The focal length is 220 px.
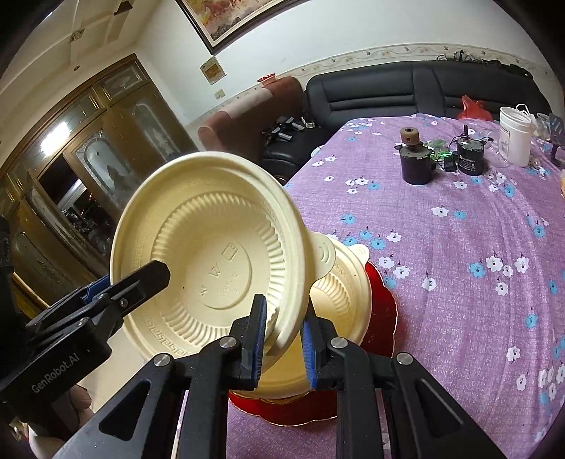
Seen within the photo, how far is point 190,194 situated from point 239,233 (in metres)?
0.046

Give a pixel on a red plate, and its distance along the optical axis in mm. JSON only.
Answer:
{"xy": [383, 318], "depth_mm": 167}

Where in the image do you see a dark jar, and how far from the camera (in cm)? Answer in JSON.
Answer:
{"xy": [415, 162], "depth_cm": 28.7}

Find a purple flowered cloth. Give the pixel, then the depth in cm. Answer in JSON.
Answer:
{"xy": [459, 247], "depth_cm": 21.0}

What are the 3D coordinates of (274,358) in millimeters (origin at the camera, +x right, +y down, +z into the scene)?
(-2, 54, 92)

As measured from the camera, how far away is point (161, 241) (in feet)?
0.502

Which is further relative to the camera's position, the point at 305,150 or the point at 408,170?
the point at 305,150

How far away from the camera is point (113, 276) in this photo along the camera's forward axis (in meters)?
0.126

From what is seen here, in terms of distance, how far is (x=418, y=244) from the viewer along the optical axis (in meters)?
0.245

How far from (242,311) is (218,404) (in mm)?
105

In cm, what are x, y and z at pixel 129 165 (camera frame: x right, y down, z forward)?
(-204.9, -107.5, 230.0)

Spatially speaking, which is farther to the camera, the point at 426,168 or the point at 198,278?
the point at 426,168

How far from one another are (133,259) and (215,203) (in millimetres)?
80

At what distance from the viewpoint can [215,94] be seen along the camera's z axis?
203.9 centimetres

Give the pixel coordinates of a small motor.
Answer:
(470,159)

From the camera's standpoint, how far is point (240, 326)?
92mm

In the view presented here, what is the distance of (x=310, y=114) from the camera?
56.33 inches

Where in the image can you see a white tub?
(514,141)

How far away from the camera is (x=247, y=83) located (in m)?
1.752

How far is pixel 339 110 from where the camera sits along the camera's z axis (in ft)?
4.184

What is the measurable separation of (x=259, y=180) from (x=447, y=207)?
0.302 meters

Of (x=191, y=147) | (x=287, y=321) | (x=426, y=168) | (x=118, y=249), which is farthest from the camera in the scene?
(x=191, y=147)
